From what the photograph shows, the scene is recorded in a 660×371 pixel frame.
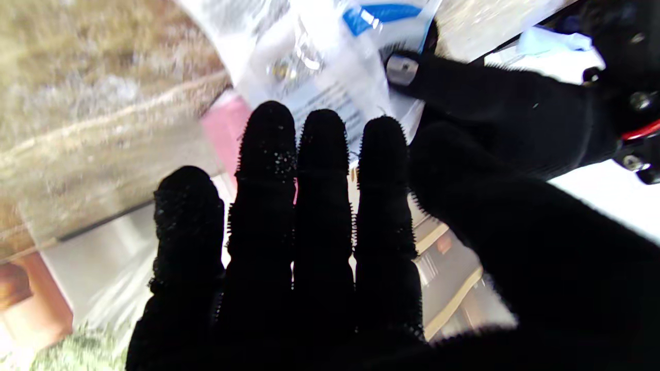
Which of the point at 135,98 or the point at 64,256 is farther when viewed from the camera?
the point at 64,256

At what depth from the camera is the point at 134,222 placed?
21.44 inches

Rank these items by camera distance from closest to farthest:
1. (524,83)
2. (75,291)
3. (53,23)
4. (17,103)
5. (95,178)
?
(53,23)
(17,103)
(524,83)
(95,178)
(75,291)

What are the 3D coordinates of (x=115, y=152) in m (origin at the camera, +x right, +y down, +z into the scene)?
(-0.148, -0.023, 0.202)

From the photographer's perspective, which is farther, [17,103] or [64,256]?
[64,256]

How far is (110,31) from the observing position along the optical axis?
0.315ft

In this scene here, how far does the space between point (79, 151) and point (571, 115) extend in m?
0.27

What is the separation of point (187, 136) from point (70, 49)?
15.0 cm

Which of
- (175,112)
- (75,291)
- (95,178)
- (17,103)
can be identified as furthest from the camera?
(75,291)

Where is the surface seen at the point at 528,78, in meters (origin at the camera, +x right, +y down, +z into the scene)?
(0.099, -0.050, 0.132)

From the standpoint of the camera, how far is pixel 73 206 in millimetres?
289

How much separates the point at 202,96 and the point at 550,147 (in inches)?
7.80

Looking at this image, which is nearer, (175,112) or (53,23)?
(53,23)

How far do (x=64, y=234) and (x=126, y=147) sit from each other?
34.8cm

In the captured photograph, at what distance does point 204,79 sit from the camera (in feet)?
0.53

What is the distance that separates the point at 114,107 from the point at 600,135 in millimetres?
256

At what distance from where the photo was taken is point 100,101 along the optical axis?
13.3 centimetres

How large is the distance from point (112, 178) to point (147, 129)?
0.10 metres

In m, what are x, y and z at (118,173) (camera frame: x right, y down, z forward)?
(-0.183, -0.009, 0.254)

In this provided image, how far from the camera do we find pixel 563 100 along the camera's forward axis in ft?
0.44

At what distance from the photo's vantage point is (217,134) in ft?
0.66

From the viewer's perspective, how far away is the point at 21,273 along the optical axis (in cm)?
45.6

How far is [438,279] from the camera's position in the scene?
2.612 ft
